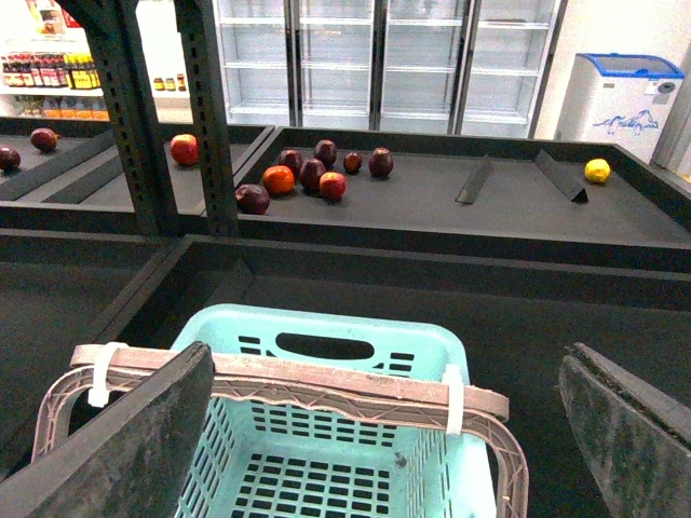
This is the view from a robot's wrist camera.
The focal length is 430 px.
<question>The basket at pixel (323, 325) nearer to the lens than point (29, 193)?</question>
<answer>yes</answer>
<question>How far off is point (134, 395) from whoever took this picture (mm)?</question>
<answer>roughly 75 mm</answer>
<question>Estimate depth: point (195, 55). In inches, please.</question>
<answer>roughly 26.7 in</answer>
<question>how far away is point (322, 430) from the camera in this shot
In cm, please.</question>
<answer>roughly 53.3 cm</answer>
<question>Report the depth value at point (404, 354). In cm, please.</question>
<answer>roughly 47.9 cm</answer>
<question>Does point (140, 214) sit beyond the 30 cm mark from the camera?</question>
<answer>yes</answer>
